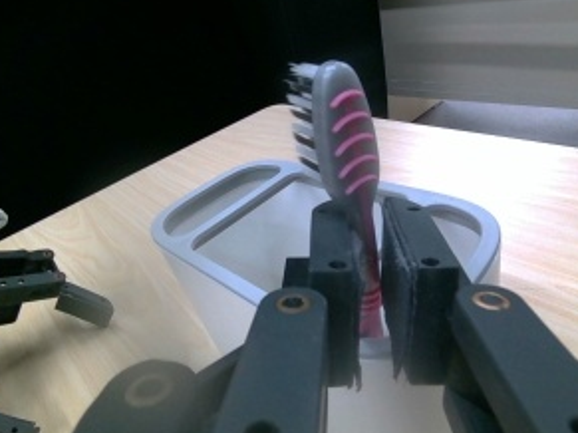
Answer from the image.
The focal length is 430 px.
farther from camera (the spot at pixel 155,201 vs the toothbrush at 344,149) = spot at pixel 155,201
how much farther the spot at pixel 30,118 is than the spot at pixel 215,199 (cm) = 95.3
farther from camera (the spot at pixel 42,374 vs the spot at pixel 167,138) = spot at pixel 167,138
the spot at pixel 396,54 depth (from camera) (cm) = 171.6
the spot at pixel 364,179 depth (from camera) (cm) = 9.4
